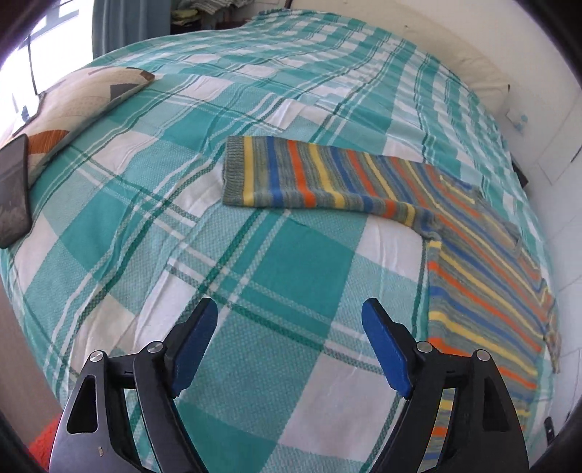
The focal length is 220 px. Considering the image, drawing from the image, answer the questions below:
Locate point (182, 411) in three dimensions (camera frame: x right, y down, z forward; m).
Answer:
(-0.070, 0.114, 0.106)

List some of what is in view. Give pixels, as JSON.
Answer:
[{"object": "pillow", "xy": [73, 106]}]

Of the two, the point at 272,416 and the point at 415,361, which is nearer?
the point at 415,361

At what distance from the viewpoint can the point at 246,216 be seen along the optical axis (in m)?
0.190

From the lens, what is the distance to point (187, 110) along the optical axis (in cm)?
25.6

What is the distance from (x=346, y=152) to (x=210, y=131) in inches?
6.73

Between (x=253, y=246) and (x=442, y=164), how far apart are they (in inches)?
14.57

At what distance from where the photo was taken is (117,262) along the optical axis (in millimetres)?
146

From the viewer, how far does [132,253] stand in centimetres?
15.2

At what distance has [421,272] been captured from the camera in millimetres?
200

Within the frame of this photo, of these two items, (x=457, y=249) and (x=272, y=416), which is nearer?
(x=272, y=416)

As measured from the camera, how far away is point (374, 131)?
0.311 meters

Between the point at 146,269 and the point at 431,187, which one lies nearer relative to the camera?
the point at 146,269

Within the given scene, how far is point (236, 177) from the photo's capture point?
0.673ft

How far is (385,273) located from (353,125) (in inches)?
9.35

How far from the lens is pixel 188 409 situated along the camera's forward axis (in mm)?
108

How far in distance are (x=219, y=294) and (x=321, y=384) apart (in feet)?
0.323

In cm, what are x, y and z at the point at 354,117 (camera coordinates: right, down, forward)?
(11.2, -20.5, 32.2)
